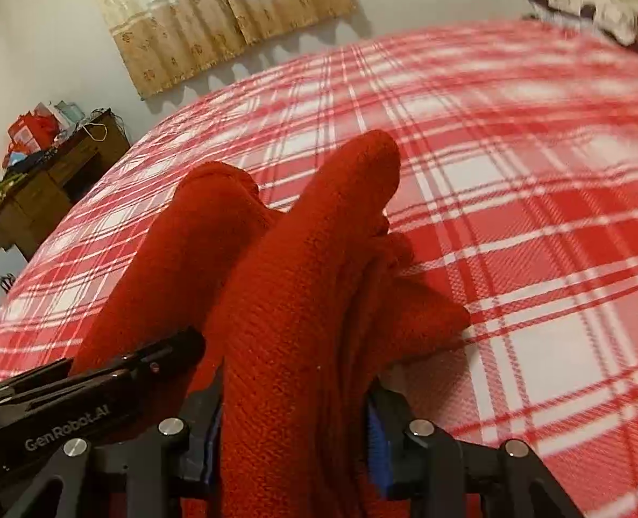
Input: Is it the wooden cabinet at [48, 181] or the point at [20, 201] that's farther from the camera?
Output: the wooden cabinet at [48, 181]
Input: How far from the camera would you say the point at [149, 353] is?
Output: about 0.13 m
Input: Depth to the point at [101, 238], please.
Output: about 0.43 m
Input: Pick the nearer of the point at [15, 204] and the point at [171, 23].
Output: the point at [15, 204]
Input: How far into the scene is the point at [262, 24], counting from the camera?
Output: about 1.57 m
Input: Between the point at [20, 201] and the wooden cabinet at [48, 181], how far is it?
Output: about 0.23 m
